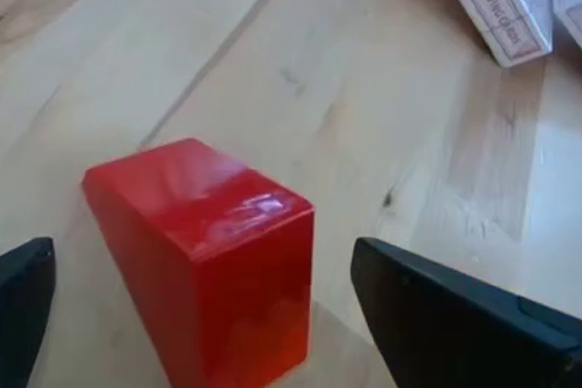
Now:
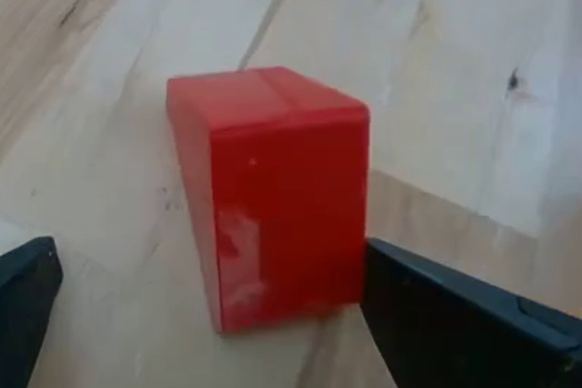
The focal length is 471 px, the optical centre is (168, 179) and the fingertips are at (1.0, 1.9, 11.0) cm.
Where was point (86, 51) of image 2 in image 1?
[2, 69]
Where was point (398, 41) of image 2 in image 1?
[306, 135]
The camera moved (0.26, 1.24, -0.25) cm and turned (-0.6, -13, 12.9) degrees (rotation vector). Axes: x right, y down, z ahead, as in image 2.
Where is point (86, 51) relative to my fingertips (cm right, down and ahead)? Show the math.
In image 1: (2, 69)
Lens distortion: small
With the camera's turn undone = (2, 69) rotated by (0.6, 13, -12.9) degrees = (95, 96)
Disparity in y = 96 − 51 = 45 px
Pixels from centre = 96 − 179 = -83 px
Depth = (focal length × move down − pixels from centre × move ahead) / disparity = (471 × 1.24 − (-83) × (-0.25)) / 45 = (584.04 − 20.75) / 45 = 563.29 / 45 = 12.5 cm
Right of the camera = (x − centre x) × depth / focal length = (86 − 168) × 12.5 / 471 = -2.2 cm
Down from the camera = (y − centre y) × depth / focal length = (51 − 179) × 12.5 / 471 = -3.4 cm
Offset = (right, down, depth) − fingertips = (-2.2, -3.4, 12.5) − (1.0, 1.9, 11.0) = (-3.2, -5.3, 1.5) cm
Between the fingers? no
